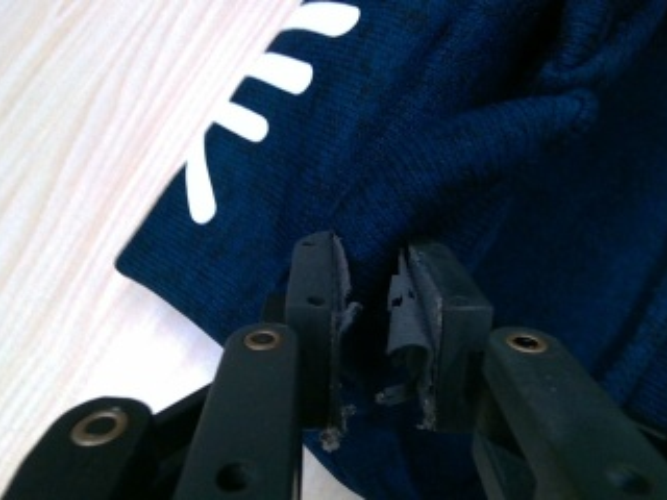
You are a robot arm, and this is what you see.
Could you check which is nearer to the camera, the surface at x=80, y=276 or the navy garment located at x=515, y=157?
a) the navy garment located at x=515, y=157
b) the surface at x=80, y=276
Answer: a
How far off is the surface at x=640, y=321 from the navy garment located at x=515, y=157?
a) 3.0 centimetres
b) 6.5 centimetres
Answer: b
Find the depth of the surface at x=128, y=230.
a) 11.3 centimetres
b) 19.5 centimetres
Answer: b
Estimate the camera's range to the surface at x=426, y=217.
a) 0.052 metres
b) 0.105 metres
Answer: b
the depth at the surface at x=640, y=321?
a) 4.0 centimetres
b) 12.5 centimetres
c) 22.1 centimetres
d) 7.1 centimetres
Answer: b
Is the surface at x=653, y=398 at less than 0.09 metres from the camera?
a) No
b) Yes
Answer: a
